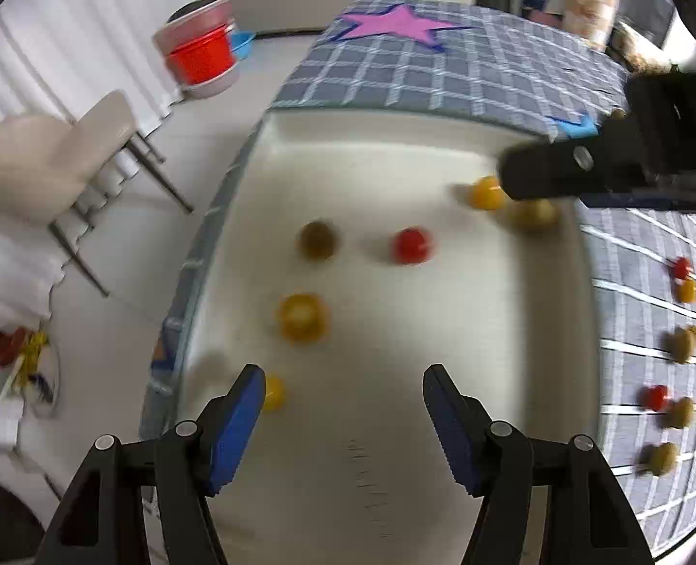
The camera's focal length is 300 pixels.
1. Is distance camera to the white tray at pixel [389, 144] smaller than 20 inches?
yes
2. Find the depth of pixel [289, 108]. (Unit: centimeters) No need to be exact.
about 19 centimeters
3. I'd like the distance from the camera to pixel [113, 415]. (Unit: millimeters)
about 677 millimeters
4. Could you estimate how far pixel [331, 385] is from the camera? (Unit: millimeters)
about 146 millimeters
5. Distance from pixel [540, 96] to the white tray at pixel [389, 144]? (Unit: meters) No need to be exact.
about 0.21 meters
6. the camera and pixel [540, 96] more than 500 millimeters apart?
no
